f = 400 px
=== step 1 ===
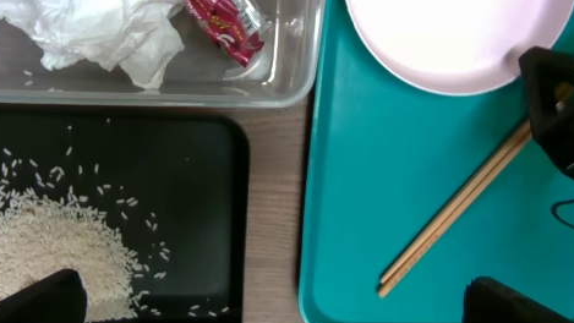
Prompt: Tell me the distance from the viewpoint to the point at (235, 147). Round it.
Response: 31 cm from the camera.

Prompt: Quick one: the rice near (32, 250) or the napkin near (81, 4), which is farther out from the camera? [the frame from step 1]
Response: The rice, I'd say.

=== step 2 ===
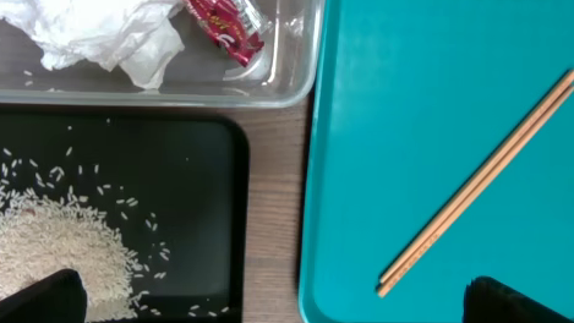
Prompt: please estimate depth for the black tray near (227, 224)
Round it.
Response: Maybe 33 cm.

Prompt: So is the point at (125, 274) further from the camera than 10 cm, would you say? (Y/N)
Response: Y

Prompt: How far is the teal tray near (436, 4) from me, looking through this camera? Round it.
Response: Depth: 31 cm.

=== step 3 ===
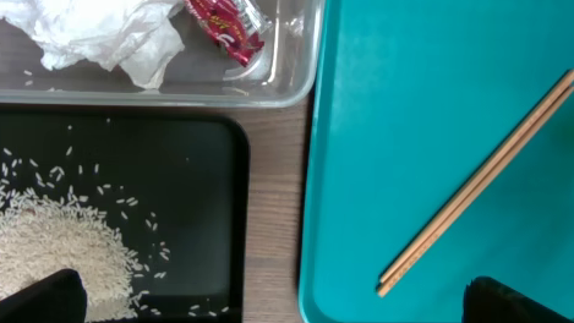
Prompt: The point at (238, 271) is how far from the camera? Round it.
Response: The point at (238, 271) sits about 33 cm away.

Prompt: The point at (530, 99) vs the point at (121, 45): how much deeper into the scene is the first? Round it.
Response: 10 cm behind.

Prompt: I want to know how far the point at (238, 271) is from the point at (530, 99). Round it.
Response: The distance is about 29 cm.

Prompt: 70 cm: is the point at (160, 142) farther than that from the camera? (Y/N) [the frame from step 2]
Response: N

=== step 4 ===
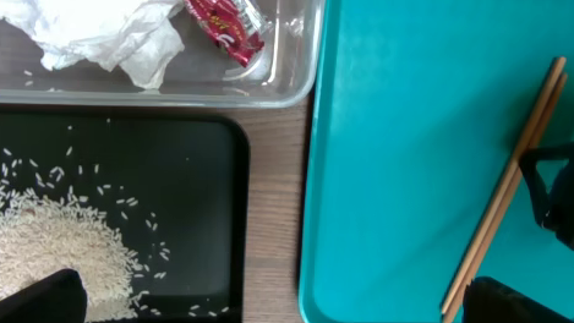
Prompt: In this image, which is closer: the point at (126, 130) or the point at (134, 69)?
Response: The point at (134, 69) is closer to the camera.

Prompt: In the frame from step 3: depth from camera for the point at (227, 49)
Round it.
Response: Maybe 25 cm.

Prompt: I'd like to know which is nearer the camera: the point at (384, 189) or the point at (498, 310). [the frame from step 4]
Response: That would be the point at (498, 310).

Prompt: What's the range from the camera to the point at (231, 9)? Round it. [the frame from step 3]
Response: 27 cm.

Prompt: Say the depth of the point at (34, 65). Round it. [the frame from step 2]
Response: It's 28 cm away.

